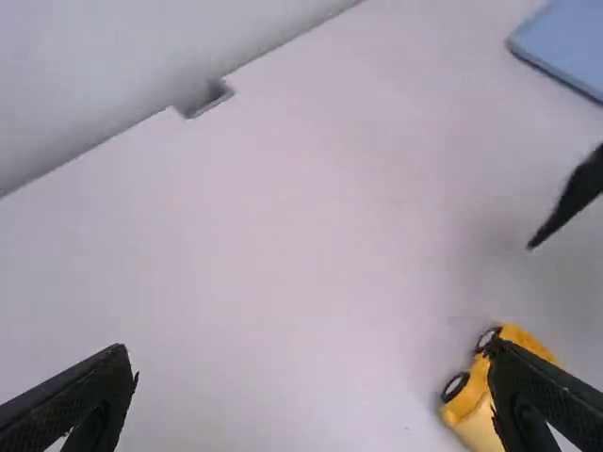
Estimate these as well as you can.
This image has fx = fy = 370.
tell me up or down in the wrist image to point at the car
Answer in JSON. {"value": "down"}
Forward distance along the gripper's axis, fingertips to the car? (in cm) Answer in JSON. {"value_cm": 10}
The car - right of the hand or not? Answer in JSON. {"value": true}
